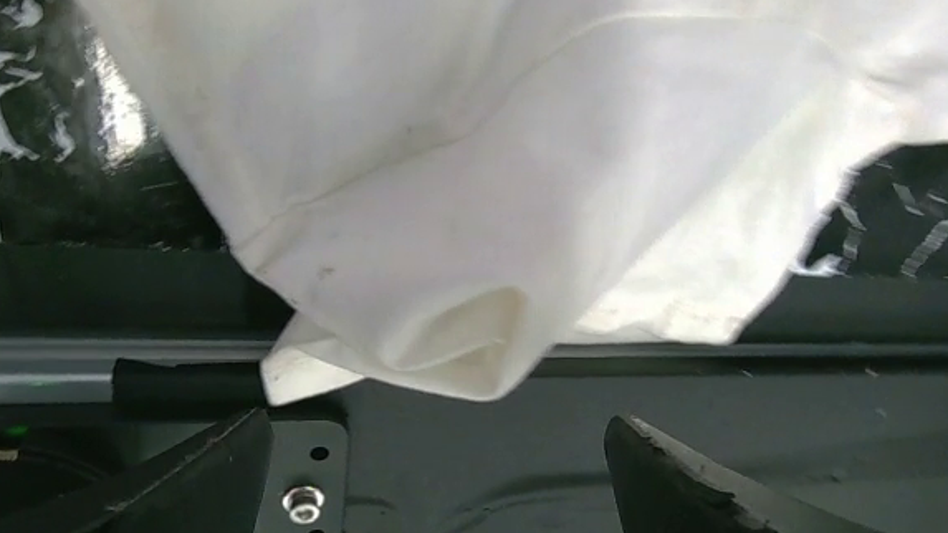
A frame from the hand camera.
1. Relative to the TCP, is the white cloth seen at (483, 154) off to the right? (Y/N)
Y.
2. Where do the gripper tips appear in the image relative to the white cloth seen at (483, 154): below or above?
In the image, the gripper tips are below the white cloth seen at (483, 154).
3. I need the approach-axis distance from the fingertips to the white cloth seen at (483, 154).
The white cloth seen at (483, 154) is 2.2 in ahead.
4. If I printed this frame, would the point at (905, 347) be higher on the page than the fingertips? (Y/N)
Y.
